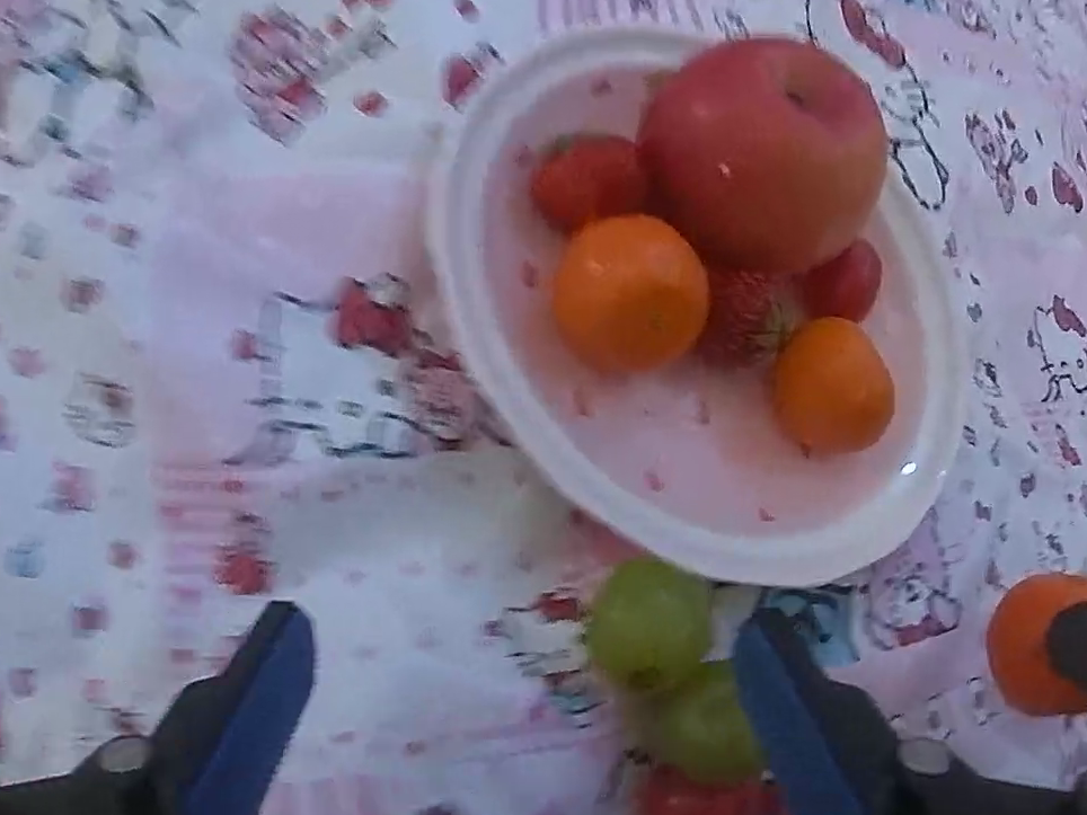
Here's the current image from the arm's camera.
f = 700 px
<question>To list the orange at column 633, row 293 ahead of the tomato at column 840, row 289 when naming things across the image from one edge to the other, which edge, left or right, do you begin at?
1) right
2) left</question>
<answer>2)</answer>
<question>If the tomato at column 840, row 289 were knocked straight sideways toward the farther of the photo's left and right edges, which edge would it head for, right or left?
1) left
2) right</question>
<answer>1)</answer>
